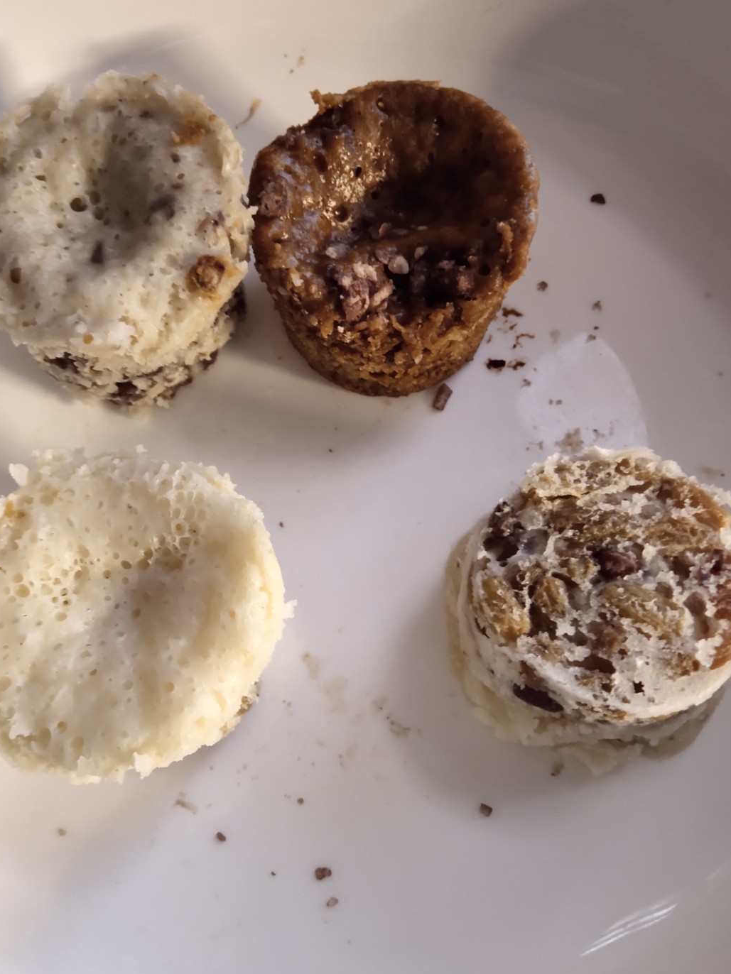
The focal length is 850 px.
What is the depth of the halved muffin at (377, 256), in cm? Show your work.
Edge pixels: (398, 80), (396, 395)
Real size: about 6.7 cm
Apparent size = sqrt((398 - 396)^2 + (395 - 80)^2) = 315 px
Depth = focal length * real size / apparent size = 850 * 6.7 / 315 = 18.1 cm
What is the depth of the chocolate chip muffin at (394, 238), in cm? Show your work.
Edge pixels: (394, 81), (394, 396)
Real size: about 6.7 cm
Apparent size = 396 - 81 = 315 px
Depth = focal length * real size / apparent size = 850 * 6.7 / 315 = 18.1 cm
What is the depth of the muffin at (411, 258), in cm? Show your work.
Edge pixels: (393, 81), (393, 397)
Real size: about 6.7 cm
Apparent size = 397 - 81 = 316 px
Depth = focal length * real size / apparent size = 850 * 6.7 / 316 = 18.0 cm
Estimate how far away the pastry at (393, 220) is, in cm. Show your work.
Edge pixels: (395, 80), (395, 395)
Real size: about 6.7 cm
Apparent size = 395 - 80 = 315 px
Depth = focal length * real size / apparent size = 850 * 6.7 / 315 = 18.1 cm
